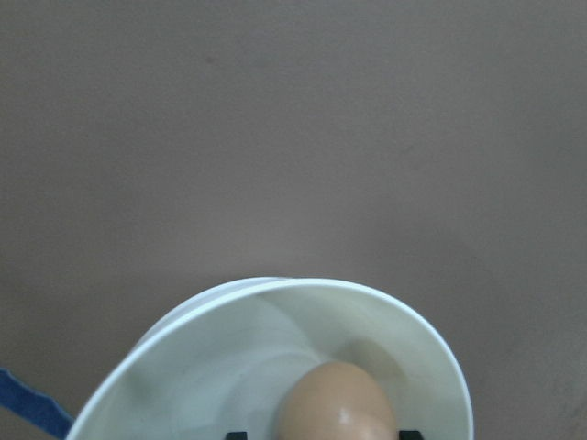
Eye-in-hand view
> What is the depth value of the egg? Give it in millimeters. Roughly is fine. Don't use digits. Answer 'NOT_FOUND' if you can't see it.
one hundred forty-seven millimetres
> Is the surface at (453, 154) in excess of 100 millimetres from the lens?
yep
